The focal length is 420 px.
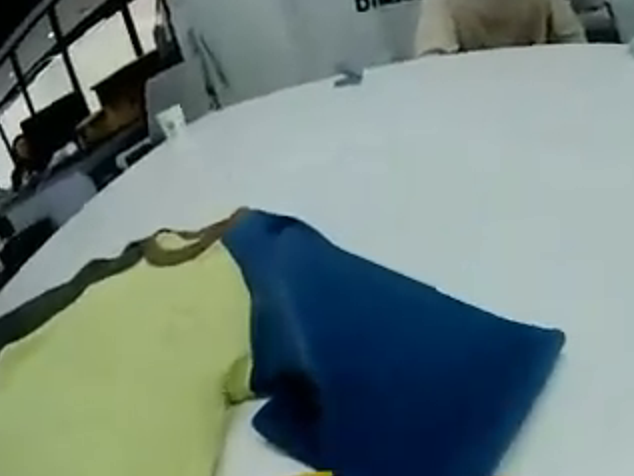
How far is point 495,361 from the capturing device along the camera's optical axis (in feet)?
0.584

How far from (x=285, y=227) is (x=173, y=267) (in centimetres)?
12.3

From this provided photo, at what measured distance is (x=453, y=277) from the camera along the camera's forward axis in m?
0.248

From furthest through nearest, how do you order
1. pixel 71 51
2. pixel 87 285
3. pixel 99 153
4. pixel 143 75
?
pixel 71 51
pixel 143 75
pixel 99 153
pixel 87 285

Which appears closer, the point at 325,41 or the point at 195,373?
the point at 195,373

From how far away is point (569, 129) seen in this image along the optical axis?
0.379 meters

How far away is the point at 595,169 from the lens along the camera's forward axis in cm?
29.9

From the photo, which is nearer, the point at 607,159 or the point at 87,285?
the point at 607,159

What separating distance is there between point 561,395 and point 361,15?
2722mm

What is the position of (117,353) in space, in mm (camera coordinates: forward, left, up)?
(305, 164, -85)

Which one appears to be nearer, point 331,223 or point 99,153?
point 331,223

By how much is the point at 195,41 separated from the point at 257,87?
1.718ft

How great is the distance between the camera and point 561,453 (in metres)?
0.132

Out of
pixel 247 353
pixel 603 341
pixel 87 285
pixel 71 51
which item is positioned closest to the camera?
pixel 603 341

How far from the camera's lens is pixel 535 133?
39.2cm

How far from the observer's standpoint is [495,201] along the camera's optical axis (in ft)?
1.001

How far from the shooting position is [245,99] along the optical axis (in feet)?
8.711

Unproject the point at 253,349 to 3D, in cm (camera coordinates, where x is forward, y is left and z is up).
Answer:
(23.8, 3.8, -6.3)

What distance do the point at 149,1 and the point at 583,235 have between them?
4071 mm

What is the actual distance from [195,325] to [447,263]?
0.593ft

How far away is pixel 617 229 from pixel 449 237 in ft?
0.388

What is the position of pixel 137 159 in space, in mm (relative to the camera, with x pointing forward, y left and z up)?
(2304, 1064, 477)

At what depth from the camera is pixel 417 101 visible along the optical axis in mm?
603
